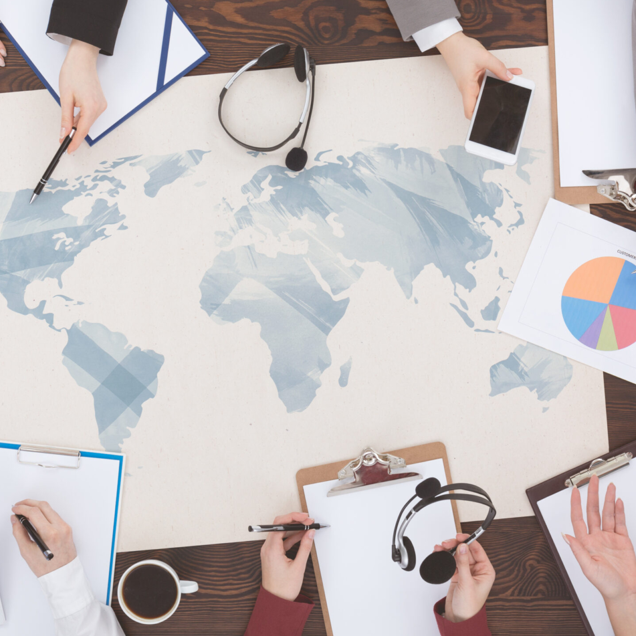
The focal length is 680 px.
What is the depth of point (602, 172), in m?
1.018
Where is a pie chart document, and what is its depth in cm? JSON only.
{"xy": [611, 301], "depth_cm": 102.0}
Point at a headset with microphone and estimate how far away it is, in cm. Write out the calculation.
Location: (306, 110)
Opposite edges: (279, 42), (286, 167)
Size in the image = sqrt((286 - 279)^2 + (167 - 42)^2) = 125 px
Physical size ≈ 18.3 cm
Depth = focal length * physical size / size in the image = 680 * 18.3 / 125 = 99.6 cm
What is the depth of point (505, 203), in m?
1.024
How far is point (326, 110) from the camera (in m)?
1.031
